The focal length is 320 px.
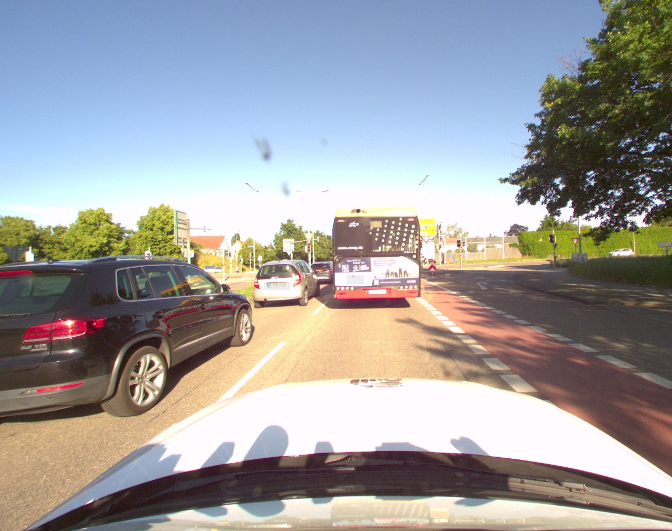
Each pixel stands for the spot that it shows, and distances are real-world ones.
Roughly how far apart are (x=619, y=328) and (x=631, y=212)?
12.9 metres

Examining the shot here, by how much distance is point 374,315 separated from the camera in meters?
8.56

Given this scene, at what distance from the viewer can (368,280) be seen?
911 cm

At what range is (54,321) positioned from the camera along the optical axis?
3.13m

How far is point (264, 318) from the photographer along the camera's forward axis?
9058 mm

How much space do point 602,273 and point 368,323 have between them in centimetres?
1405

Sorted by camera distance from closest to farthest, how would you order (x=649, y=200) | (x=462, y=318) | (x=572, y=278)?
(x=462, y=318) → (x=649, y=200) → (x=572, y=278)

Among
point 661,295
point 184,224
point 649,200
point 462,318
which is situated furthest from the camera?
point 184,224

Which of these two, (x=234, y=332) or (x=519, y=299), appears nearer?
(x=234, y=332)

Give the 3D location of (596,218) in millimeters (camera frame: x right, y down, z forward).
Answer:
(14187, -2522, 15693)

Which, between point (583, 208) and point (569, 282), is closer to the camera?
point (569, 282)

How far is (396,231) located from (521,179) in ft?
27.3

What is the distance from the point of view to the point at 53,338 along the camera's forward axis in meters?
3.13

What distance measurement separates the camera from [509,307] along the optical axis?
29.3 feet

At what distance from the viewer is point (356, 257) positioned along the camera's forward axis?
9188 mm

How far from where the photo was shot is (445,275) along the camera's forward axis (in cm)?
2379

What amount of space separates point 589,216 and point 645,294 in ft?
21.7

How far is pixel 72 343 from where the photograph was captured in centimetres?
312

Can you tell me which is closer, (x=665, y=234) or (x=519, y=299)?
(x=519, y=299)

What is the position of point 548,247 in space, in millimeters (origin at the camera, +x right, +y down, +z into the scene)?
(42908, -3525, 59284)

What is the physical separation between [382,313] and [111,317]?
651cm

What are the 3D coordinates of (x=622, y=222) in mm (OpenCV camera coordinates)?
(14627, -2139, 14588)

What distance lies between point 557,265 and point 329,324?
29075 mm
